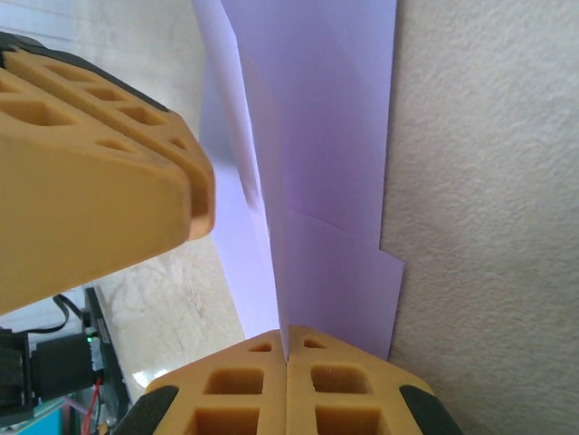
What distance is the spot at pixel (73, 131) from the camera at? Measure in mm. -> 61
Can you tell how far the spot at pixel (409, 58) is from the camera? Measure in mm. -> 74
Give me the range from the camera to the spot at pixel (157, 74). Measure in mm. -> 204
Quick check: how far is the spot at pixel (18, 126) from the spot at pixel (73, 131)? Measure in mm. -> 8
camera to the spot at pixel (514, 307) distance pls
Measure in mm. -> 61
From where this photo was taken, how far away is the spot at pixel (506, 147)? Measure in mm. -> 61
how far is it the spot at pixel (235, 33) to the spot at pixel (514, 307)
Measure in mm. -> 120
